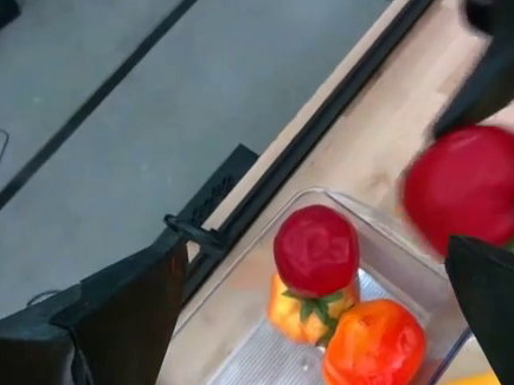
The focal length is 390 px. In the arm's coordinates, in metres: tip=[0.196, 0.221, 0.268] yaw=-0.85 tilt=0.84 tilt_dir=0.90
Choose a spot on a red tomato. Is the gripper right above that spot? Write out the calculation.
Red tomato: pixel (316, 248)
Spot straight below the gripper: (347, 329)
Error right in the picture: about -0.018 m
Error up in the picture: about 0.054 m
Picture right, in the arm's axes = (cos(yaw), sin(yaw)) = (cos(-0.85), sin(-0.85)) = (0.660, -0.751)
Picture up, in the arm's axes = (-sin(yaw), cos(yaw)) = (0.751, 0.660)
Move = error right * picture right + error up * picture up = -0.018 * (0.660, -0.751) + 0.054 * (0.751, 0.660) = (0.029, 0.049) m
Goal = tip + move = (0.196, 0.221) + (0.029, 0.049) = (0.225, 0.270) m
Length of the move = sqrt(0.029^2 + 0.049^2) = 0.057 m
Lined up (within 0.02 m)? 0.057 >= 0.02, so no
